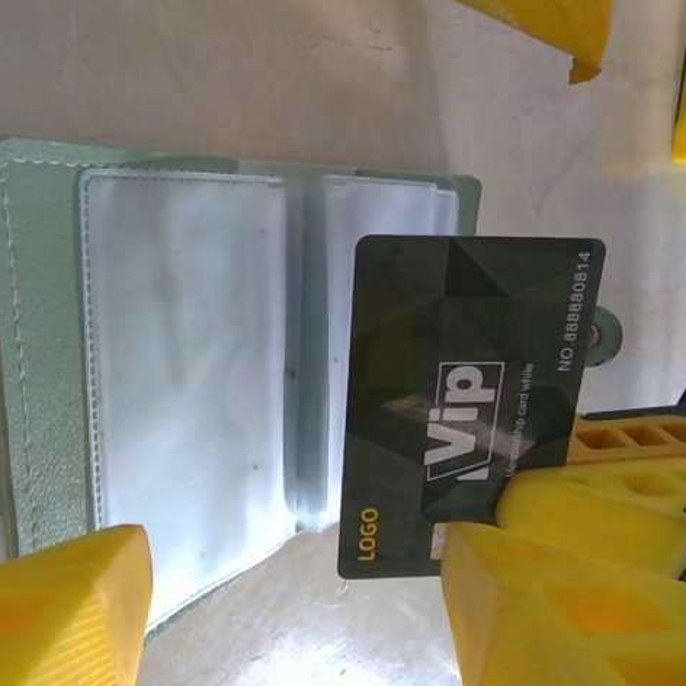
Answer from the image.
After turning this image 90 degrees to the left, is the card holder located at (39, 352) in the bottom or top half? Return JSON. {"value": "bottom"}
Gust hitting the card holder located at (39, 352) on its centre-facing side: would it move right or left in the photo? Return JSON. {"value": "left"}
